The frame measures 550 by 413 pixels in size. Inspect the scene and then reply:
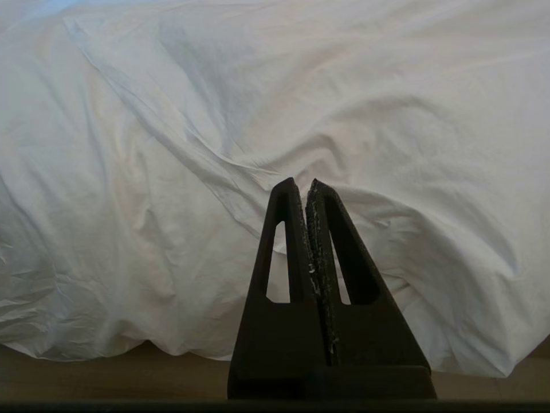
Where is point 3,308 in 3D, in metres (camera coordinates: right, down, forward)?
(-0.397, 0.149, 0.540)

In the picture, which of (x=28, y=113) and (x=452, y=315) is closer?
(x=452, y=315)

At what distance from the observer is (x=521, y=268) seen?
310mm

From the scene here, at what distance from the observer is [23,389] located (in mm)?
764

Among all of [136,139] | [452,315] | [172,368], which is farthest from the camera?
[172,368]

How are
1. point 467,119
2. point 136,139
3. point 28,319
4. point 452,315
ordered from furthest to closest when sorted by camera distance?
point 28,319 > point 136,139 > point 452,315 > point 467,119

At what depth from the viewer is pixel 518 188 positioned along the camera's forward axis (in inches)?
12.44

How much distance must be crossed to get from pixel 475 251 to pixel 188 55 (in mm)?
385

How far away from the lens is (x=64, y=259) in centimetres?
43.4

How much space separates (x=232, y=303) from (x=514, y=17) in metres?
0.445

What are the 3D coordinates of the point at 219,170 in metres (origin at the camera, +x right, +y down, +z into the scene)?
(-0.057, -0.037, 0.387)

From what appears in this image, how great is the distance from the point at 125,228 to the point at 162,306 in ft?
0.356

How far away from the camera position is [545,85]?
0.346 metres

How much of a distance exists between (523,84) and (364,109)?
0.152 meters

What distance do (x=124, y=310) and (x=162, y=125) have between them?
0.224m

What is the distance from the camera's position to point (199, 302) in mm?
435

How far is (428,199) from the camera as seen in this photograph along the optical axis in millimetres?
336

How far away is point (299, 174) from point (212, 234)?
120mm

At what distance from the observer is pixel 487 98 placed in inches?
13.44

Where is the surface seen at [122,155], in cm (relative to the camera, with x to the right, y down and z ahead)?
(-17.3, -5.8, 42.0)

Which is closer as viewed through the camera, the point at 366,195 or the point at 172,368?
the point at 366,195

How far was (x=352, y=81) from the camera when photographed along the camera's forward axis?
1.229 feet

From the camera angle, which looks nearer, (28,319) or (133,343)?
(133,343)
